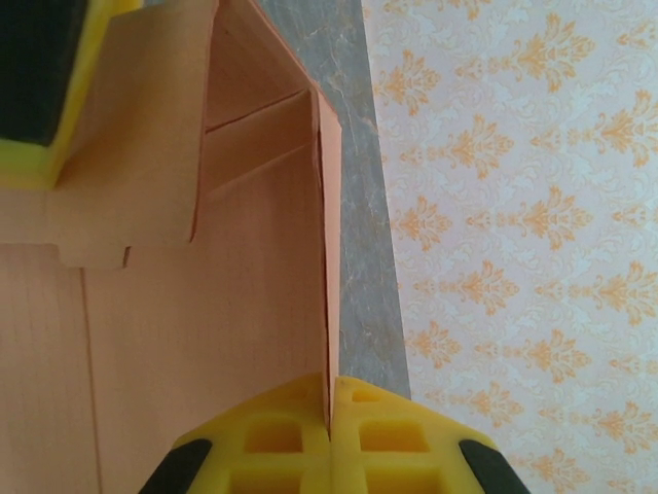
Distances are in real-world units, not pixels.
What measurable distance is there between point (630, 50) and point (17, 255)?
40.7 centimetres

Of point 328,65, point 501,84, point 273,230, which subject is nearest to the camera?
point 273,230

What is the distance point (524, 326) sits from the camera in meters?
0.412

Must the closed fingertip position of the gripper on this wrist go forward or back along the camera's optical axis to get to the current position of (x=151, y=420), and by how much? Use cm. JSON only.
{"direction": "forward", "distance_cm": 3.2}

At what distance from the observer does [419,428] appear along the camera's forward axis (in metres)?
0.069

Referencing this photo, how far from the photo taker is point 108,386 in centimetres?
12.6

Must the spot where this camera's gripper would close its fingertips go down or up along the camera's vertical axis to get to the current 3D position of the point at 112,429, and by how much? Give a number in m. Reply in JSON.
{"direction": "down", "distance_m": 0.025}

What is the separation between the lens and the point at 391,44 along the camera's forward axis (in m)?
0.389

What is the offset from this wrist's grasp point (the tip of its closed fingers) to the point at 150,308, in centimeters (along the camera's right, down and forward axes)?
(-5.5, -1.6, 2.6)

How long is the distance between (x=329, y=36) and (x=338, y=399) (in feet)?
1.050

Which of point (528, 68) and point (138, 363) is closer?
point (138, 363)

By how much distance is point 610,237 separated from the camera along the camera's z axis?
35.3cm

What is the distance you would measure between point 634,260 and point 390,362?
249mm

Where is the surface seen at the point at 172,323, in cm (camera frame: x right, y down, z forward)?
(-4.8, 2.4, 11.9)

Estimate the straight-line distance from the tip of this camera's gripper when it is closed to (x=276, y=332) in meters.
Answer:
0.026

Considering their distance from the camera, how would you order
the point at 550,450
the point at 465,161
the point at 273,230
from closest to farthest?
1. the point at 273,230
2. the point at 465,161
3. the point at 550,450

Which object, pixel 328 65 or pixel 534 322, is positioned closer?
pixel 328 65

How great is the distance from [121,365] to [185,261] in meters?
0.042

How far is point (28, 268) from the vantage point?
118 mm

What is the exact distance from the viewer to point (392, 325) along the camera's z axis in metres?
0.444

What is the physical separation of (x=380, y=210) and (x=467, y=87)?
141 mm

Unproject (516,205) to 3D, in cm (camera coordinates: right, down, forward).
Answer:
(17.5, -3.7, 38.2)

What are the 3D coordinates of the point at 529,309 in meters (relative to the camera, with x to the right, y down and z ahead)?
(0.199, 0.066, 0.405)

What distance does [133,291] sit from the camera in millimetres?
119

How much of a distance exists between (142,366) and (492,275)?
365 mm

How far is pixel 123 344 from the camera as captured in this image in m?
0.123

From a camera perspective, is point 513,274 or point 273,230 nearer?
point 273,230
